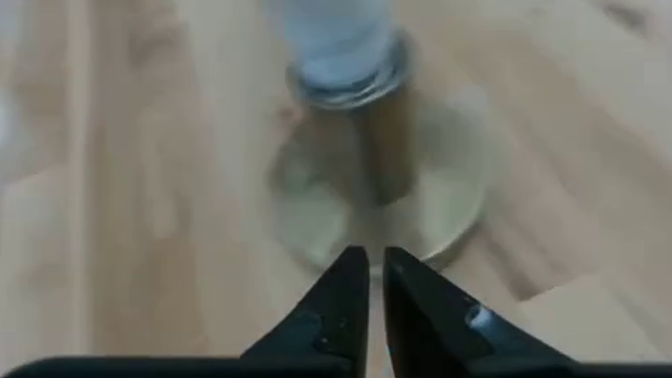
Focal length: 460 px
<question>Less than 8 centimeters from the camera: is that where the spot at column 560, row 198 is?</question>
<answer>No</answer>
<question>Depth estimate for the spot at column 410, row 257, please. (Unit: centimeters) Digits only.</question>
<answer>10</answer>
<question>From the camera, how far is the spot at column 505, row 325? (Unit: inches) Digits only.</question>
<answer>3</answer>
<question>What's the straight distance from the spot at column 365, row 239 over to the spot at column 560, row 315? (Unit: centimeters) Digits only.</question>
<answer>8</answer>
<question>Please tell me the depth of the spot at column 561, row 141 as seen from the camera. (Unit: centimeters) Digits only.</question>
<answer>21</answer>
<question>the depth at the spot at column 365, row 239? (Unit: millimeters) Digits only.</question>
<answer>198</answer>
